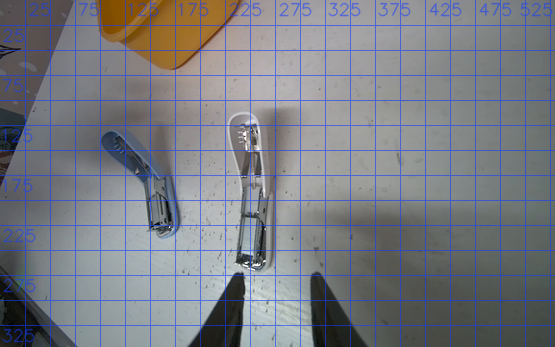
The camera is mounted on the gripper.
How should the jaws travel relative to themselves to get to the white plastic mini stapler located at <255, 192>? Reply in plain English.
Roughly 1.5 cm left, 0.6 cm up and 6.5 cm forward.
